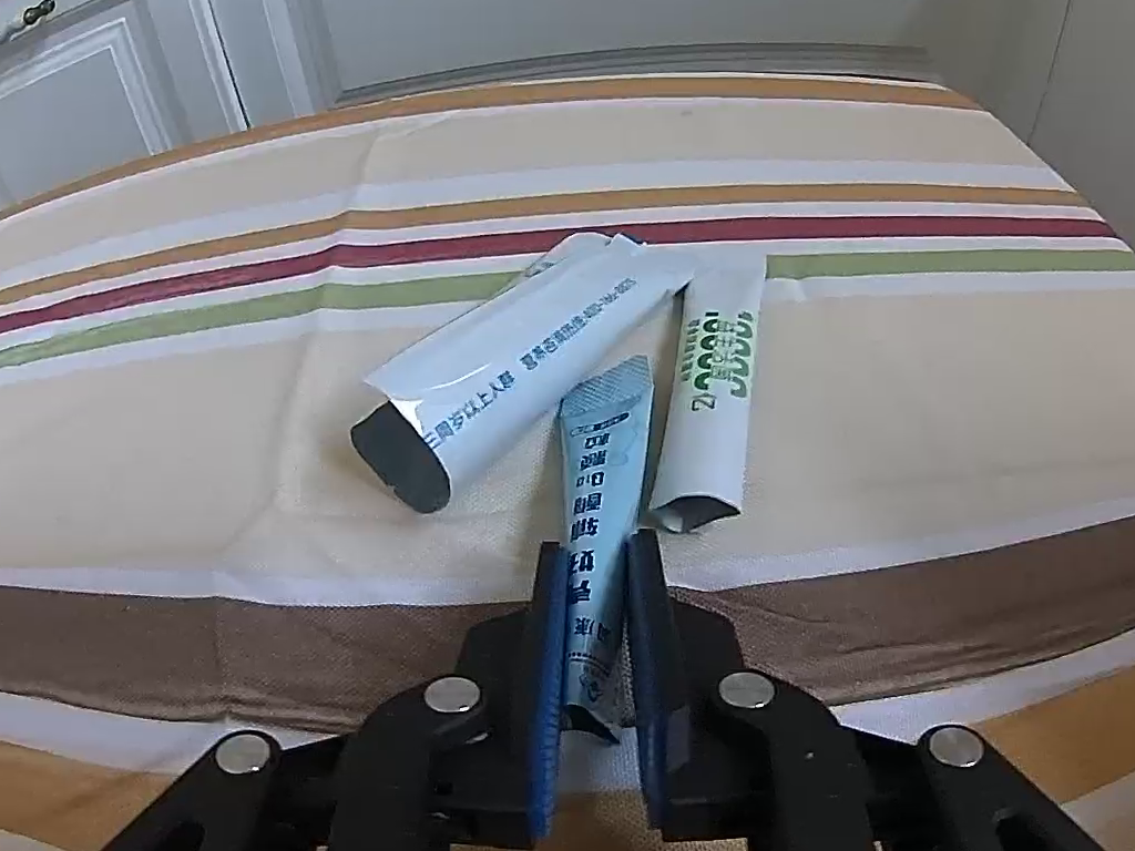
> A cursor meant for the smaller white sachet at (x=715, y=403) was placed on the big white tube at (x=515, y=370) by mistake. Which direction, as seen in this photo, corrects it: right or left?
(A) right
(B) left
(A)
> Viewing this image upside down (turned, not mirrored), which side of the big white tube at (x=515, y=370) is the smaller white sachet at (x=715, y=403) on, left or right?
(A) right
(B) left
(B)
